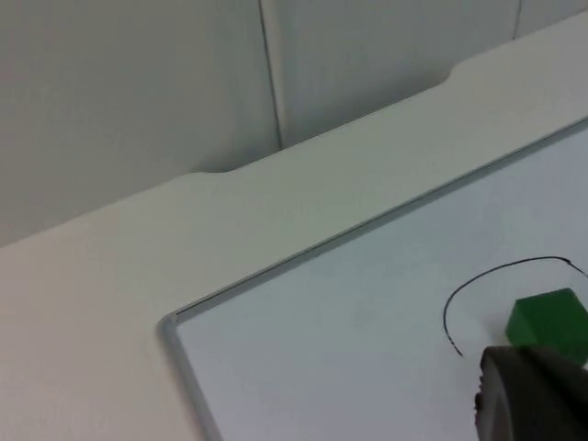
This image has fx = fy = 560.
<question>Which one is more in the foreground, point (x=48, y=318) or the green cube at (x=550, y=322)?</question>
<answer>The green cube at (x=550, y=322)</answer>
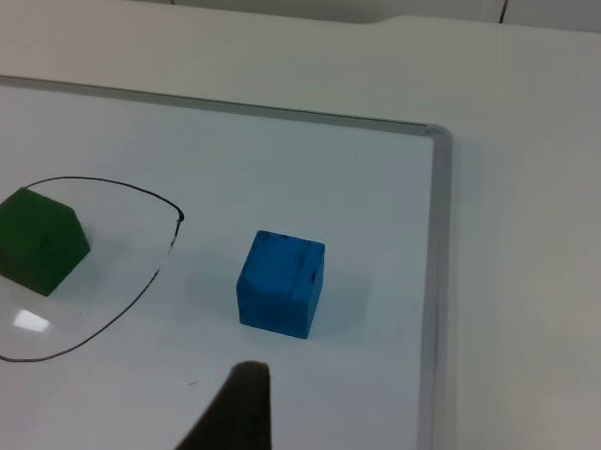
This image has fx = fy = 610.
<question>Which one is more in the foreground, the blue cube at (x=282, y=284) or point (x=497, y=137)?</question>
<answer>The blue cube at (x=282, y=284)</answer>
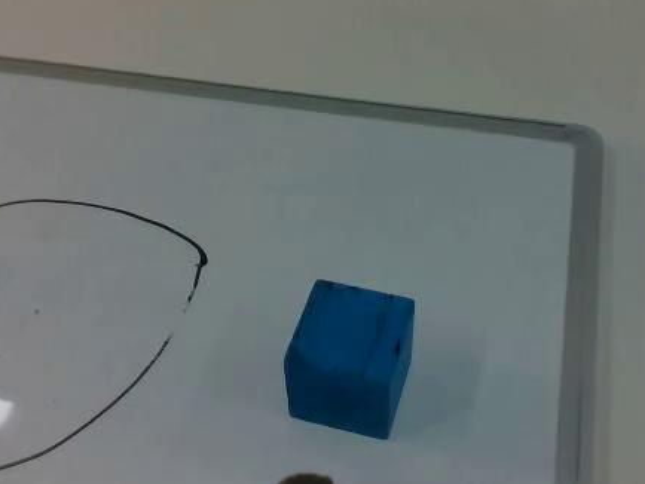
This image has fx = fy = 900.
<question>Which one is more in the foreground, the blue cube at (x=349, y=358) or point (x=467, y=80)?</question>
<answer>The blue cube at (x=349, y=358)</answer>
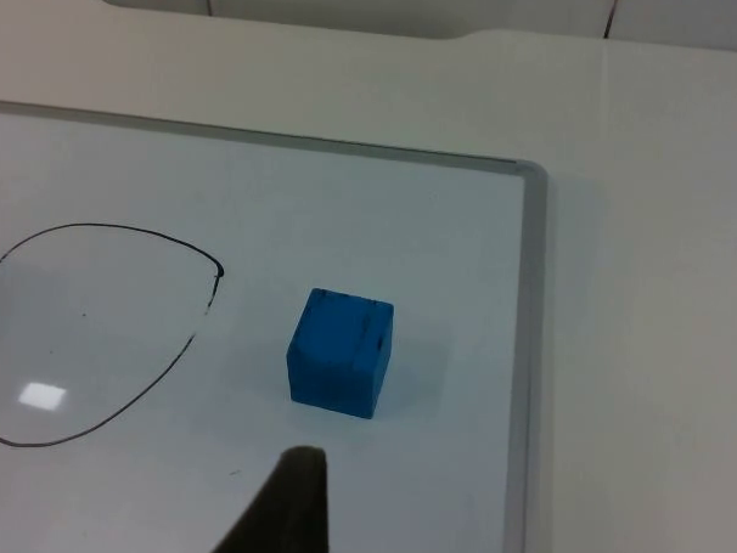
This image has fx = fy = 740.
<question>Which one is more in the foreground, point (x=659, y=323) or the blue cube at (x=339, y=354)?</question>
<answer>The blue cube at (x=339, y=354)</answer>
